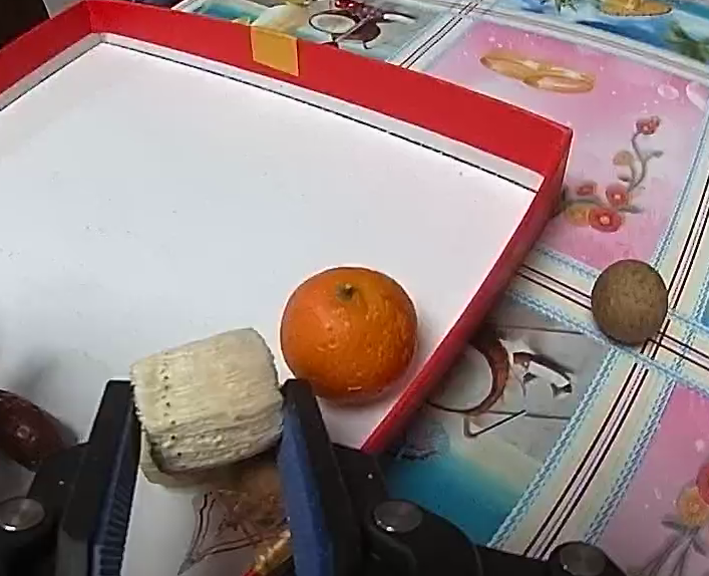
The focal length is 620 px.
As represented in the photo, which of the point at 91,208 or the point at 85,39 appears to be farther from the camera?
the point at 85,39

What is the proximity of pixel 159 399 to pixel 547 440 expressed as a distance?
0.315 ft

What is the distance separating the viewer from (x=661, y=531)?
0.129 meters

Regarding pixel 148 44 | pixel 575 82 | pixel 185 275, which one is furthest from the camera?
pixel 148 44

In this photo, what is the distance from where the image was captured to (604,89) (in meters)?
0.239

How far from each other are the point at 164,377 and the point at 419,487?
7.0 centimetres

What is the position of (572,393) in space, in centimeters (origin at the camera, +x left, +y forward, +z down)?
(-5.9, 15.7, 2.8)

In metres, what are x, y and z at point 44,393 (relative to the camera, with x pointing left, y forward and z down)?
(0.088, 0.160, 0.032)

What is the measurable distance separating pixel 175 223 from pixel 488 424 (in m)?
0.121

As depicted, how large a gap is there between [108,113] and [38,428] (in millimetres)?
161

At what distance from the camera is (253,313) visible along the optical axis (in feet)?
0.578

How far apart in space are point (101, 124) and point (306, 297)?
158 millimetres

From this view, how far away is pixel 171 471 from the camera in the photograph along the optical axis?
111mm

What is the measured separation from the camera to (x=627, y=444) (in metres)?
0.145

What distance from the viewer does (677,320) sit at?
0.166 metres

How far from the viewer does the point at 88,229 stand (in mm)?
203

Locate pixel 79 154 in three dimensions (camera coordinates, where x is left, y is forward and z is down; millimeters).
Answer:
(112, 233, -56)

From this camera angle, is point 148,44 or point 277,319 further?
point 148,44

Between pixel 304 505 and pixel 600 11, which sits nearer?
pixel 304 505

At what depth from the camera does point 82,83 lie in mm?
270

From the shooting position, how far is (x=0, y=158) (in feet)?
0.780

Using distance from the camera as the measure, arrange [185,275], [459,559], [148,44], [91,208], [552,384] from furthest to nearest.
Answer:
[148,44], [91,208], [185,275], [552,384], [459,559]

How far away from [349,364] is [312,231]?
0.067 metres
